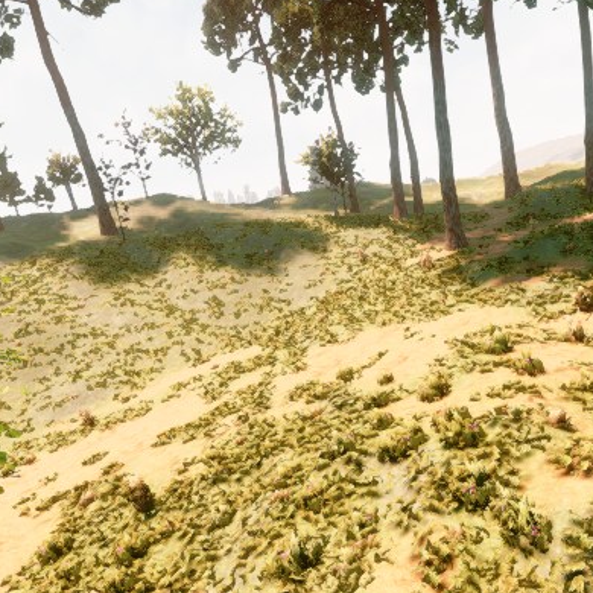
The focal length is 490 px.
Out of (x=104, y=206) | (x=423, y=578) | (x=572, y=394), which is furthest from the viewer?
(x=104, y=206)

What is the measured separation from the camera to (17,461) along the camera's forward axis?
1745 cm

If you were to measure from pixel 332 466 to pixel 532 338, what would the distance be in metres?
6.89

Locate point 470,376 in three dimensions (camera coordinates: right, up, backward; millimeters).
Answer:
(4032, -1864, -10776)

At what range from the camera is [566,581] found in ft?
15.9

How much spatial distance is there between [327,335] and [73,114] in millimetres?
30435

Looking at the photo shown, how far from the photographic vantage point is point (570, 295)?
15.0 m

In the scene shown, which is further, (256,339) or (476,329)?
(256,339)

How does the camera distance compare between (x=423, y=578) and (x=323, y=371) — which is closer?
(x=423, y=578)

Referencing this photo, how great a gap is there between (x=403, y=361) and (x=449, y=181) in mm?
14729

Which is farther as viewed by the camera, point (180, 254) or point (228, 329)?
point (180, 254)

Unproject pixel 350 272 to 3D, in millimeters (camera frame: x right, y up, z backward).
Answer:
(3061, 1137, -27181)

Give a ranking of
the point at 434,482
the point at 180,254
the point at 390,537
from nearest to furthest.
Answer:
the point at 390,537, the point at 434,482, the point at 180,254

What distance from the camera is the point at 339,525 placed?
7.76 m

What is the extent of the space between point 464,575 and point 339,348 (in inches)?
462

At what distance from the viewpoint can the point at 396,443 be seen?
882 centimetres

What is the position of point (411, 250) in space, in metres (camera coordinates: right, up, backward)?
(6.62, 2.48, -27.99)

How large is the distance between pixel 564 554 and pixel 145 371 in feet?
66.3

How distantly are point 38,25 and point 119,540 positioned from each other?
39748mm

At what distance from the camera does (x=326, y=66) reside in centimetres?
4306

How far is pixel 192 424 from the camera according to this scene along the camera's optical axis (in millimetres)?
14790

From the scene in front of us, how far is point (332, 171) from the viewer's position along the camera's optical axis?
35.6 metres

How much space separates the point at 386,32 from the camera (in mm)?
34100
